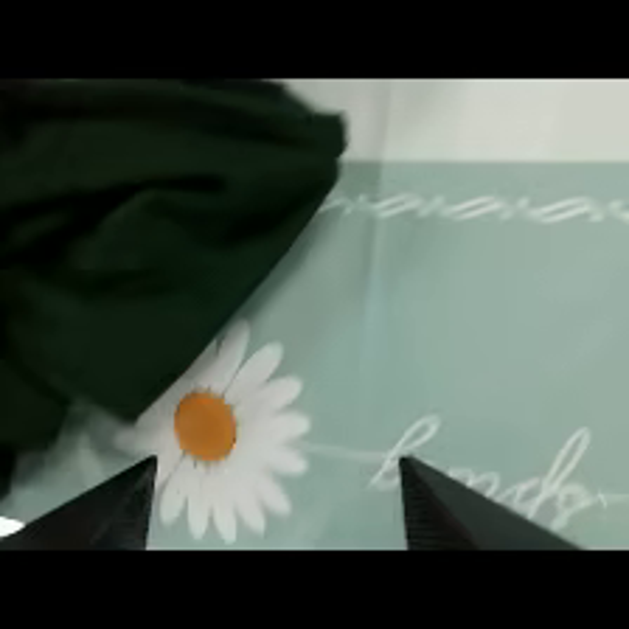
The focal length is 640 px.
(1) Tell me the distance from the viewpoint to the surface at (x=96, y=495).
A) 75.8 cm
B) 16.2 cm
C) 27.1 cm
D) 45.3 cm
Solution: B) 16.2 cm
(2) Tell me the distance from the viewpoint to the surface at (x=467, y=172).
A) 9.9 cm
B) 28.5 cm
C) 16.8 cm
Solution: B) 28.5 cm
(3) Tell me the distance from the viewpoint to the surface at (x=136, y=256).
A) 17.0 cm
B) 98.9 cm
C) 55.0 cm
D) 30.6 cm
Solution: D) 30.6 cm
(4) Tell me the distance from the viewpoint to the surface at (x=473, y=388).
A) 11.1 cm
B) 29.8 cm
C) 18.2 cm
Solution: B) 29.8 cm
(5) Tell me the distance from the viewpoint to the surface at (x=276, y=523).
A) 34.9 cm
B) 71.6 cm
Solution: A) 34.9 cm
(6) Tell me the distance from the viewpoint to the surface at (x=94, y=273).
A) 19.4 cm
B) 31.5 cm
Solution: B) 31.5 cm
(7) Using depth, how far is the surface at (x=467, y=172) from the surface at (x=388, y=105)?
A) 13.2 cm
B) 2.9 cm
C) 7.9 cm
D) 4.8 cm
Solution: D) 4.8 cm
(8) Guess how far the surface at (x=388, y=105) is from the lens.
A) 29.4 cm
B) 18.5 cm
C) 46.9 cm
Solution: A) 29.4 cm
